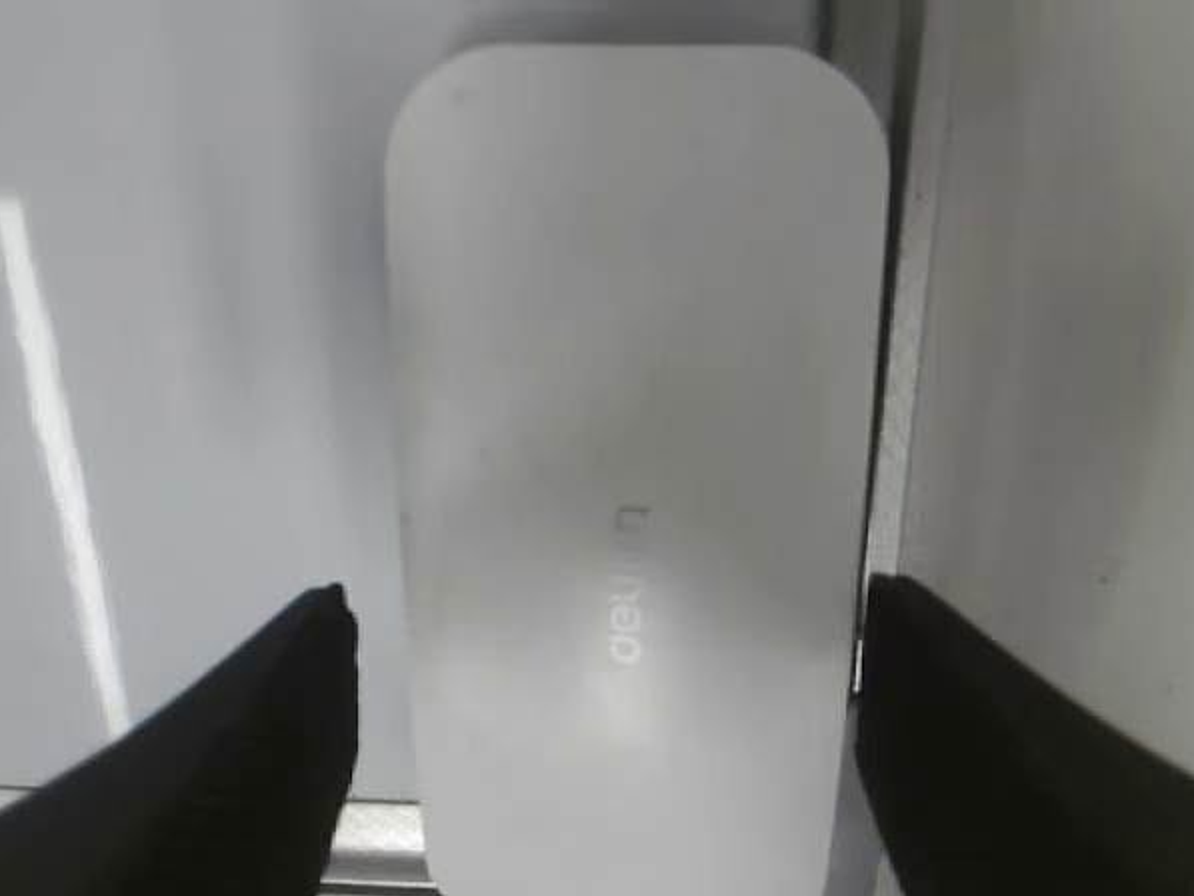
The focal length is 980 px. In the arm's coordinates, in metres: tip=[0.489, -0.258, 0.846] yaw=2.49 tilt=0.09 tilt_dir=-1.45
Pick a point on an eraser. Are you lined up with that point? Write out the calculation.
Eraser: at (639, 483)
Where the gripper would land: (606, 603)
Gap right in the image ≈ 0.004 m
Gap up in the image ≈ 0.017 m
Image right, in the arm's axes = (cos(yaw), sin(yaw)) = (cos(2.49), sin(2.49)) = (-0.795, 0.606)
Image up, in the arm's axes = (-sin(yaw), cos(yaw)) = (-0.606, -0.795)
Move = gap right * image right + gap up * image up = 0.004 * (-0.795, 0.606) + 0.017 * (-0.606, -0.795) = (-0.013, -0.011) m
Goal = tip + move = (0.489, -0.258) + (-0.013, -0.011) = (0.476, -0.269) m
Distance to move = sqrt((-0.013)^2 + (-0.011)^2) = 0.017 m
Lined up (within 0.02 m)? 0.017 < 0.02, so yes
